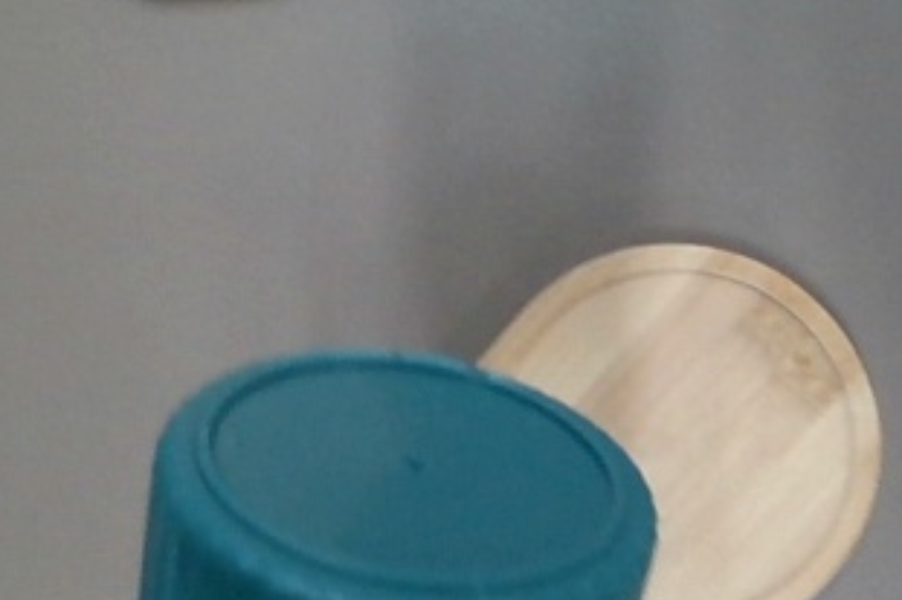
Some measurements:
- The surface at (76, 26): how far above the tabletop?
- Its height is 0.0in.
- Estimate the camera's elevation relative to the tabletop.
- It's 15.7in up.
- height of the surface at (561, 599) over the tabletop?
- It's 10.0in up.
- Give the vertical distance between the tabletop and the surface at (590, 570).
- Its height is 9.7in.
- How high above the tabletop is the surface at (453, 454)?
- Its height is 9.1in.
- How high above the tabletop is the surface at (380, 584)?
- Its height is 10.3in.
